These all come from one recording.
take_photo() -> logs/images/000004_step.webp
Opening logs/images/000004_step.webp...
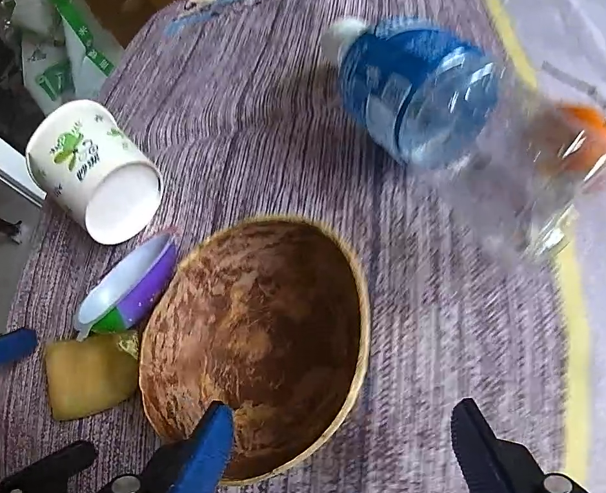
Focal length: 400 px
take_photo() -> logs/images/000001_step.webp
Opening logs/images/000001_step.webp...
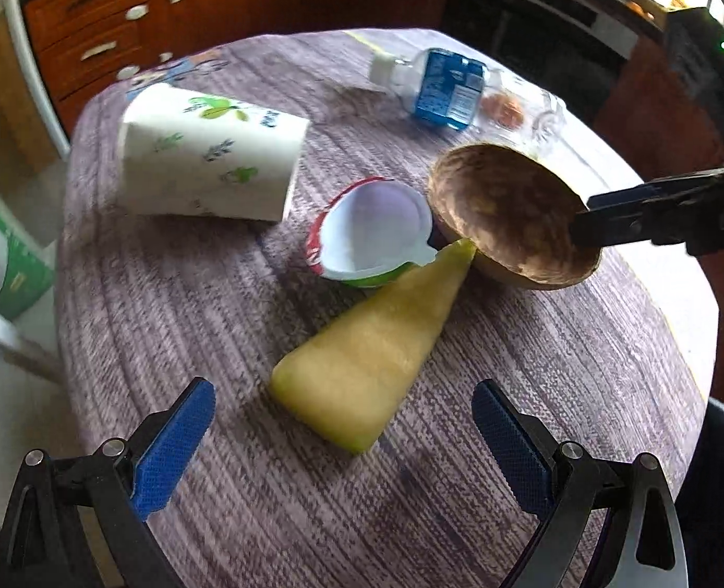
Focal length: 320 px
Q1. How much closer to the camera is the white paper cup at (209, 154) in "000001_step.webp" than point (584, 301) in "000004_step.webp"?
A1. 0.021 m

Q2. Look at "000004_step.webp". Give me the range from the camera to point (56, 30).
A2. roughly 0.714 m

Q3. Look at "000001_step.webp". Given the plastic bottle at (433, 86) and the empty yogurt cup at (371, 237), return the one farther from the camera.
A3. the plastic bottle

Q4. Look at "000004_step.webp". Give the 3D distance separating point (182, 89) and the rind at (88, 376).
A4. roughly 0.215 m

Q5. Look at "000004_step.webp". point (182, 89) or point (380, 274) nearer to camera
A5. point (380, 274)

